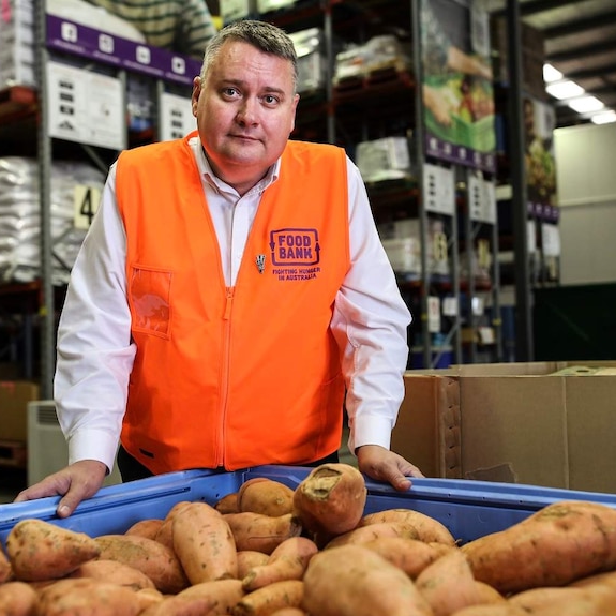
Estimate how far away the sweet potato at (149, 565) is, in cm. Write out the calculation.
Edges: (97, 537), (187, 585)
Actual span ~ 17.0 cm
Span in the image = sqrt((187 - 97)**2 + (585 - 537)**2) = 102 px
Focal length ~ 760 px
Distance = focal length * actual span / span in the image = 760 * 17.0 / 102 = 126.7 cm
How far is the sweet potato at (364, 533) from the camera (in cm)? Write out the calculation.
Edges: (326, 544), (415, 532)
Actual span ~ 14.6 cm
Span in the image = sqrt((415 - 326)**2 + (544 - 532)**2) = 90 px
Distance = focal length * actual span / span in the image = 760 * 14.6 / 90 = 123.3 cm
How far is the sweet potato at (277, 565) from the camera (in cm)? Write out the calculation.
Edges: (249, 591), (309, 539)
Actual span ~ 12.2 cm
Span in the image = sqrt((309 - 249)**2 + (591 - 539)**2) = 79 px
Distance = focal length * actual span / span in the image = 760 * 12.2 / 79 = 117.4 cm
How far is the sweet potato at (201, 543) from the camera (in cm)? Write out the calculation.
Edges: (201, 502), (201, 583)
Actual span ~ 13.3 cm
Span in the image = 583 - 502 = 81 px
Distance = focal length * actual span / span in the image = 760 * 13.3 / 81 = 124.8 cm
